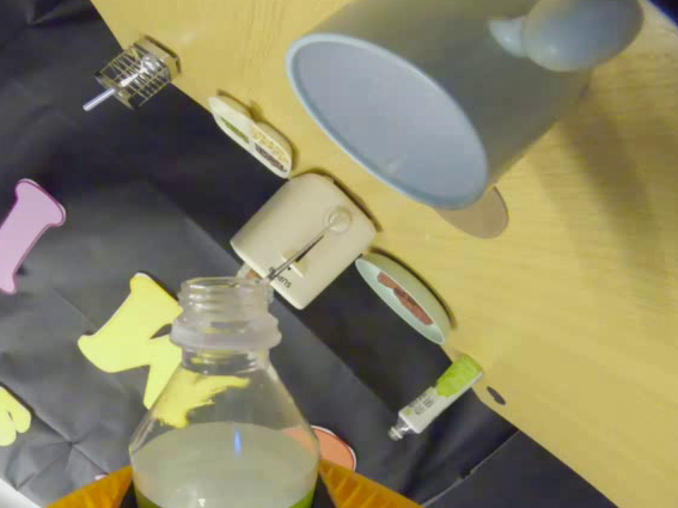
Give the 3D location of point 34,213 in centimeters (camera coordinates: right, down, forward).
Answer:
(-63.1, -12.8, 63.2)

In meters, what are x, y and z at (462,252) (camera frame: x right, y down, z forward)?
(0.138, -0.005, 0.413)

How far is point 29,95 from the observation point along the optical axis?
1.892 feet

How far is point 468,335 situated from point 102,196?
73.4 centimetres

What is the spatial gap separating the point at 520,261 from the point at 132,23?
658 millimetres

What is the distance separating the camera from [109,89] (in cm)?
49.8

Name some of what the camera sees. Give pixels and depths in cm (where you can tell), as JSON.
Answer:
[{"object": "table", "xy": [646, 346]}, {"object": "bottle", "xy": [224, 465], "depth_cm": 8.0}]

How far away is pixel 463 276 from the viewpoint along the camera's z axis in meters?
0.453

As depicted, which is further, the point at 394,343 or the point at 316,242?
the point at 394,343

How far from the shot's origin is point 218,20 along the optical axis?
0.337 meters

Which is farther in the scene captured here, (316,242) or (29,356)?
(29,356)

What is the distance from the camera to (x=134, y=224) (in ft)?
2.260

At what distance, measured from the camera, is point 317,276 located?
1.578ft

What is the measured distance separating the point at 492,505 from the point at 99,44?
1.569 meters

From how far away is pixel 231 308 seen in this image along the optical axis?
98mm

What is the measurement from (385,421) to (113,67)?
996mm

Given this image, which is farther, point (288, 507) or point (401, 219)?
point (401, 219)

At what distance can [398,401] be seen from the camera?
2.761ft
